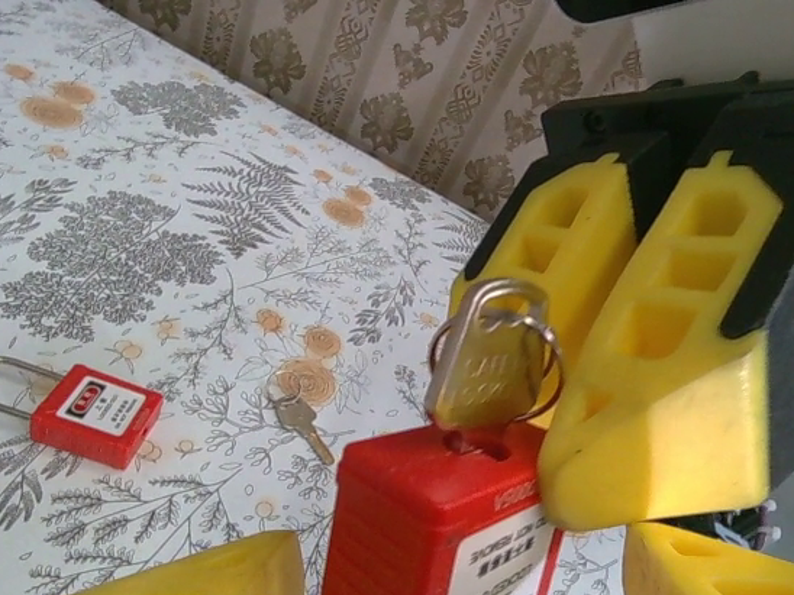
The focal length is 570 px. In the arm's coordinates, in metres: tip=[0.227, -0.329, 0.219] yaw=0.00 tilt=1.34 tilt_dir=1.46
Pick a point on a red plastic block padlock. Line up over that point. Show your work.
Red plastic block padlock: at (429, 594)
Spot straight below the gripper: (459, 554)
Offset right in the picture ≈ -0.011 m
Offset up in the picture ≈ -0.015 m
Picture right, in the arm's axes = (cos(yaw), sin(yaw)) = (cos(0.00), sin(0.00)) = (1.000, 0.000)
Picture up, in the arm's axes = (-sin(yaw), cos(yaw)) = (0.000, 1.000)
Move = offset right × picture right + offset up × picture up = -0.011 × (1.000, 0.000) + (-0.015) × (0.000, 1.000) = (-0.011, -0.015) m
Target = tip + move = (0.227, -0.329) + (-0.011, -0.015) = (0.216, -0.344) m
Length of the move = √((-0.011)² + (-0.015)²) = 0.019 m
Lined up before the move (within 0.02 m)? 0.019 < 0.02, so yes
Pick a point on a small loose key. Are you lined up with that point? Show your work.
Small loose key: at (302, 423)
Spot straight below the gripper: (459, 554)
Offset right in the picture ≈ -0.012 m
Offset up in the picture ≈ 0.186 m
Picture right, in the arm's axes = (cos(yaw), sin(yaw)) = (cos(0.00), sin(0.00)) = (1.000, 0.000)
Picture up, in the arm's axes = (-sin(yaw), cos(yaw)) = (0.000, 1.000)
Move = offset right × picture right + offset up × picture up = -0.012 × (1.000, 0.000) + 0.186 × (0.000, 1.000) = (-0.012, 0.186) m
Target = tip + move = (0.227, -0.329) + (-0.012, 0.186) = (0.215, -0.143) m
Length of the move = √((-0.012)² + 0.186²) = 0.186 m
Lined up (within 0.02 m)? 0.186 ≥ 0.02, so no
